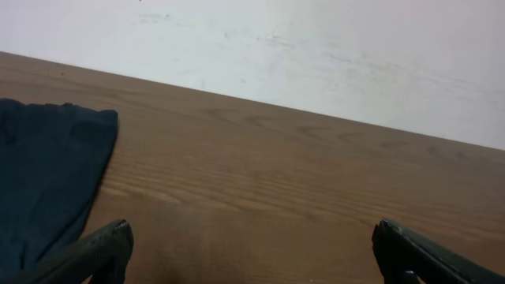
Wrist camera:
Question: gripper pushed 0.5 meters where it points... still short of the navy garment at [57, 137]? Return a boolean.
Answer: false

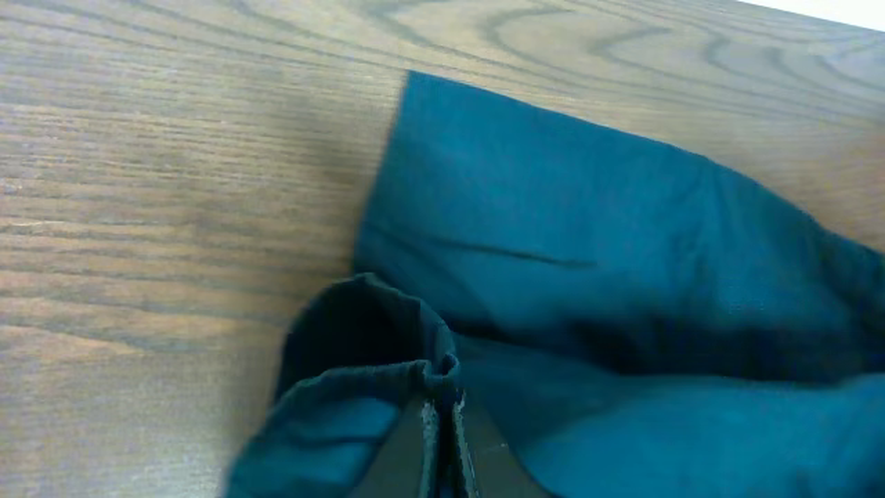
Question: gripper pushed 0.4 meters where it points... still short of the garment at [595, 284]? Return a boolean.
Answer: false

